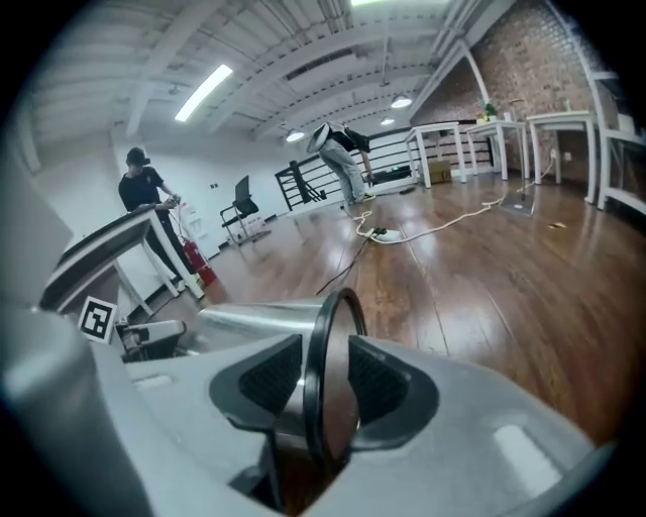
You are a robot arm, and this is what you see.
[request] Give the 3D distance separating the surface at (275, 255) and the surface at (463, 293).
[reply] Close to 116 cm.
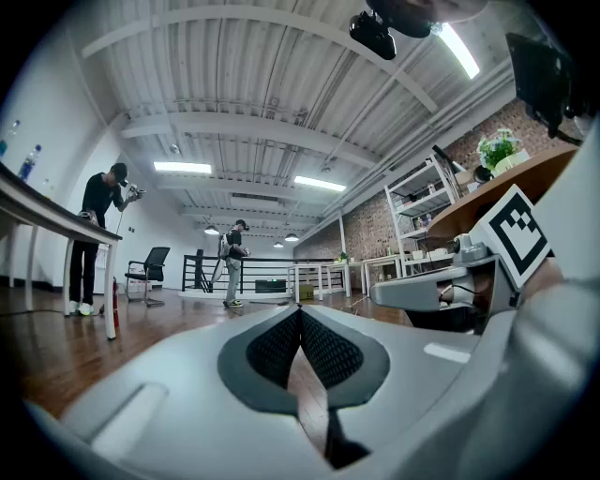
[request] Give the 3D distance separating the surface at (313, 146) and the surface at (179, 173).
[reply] Close to 338 cm.
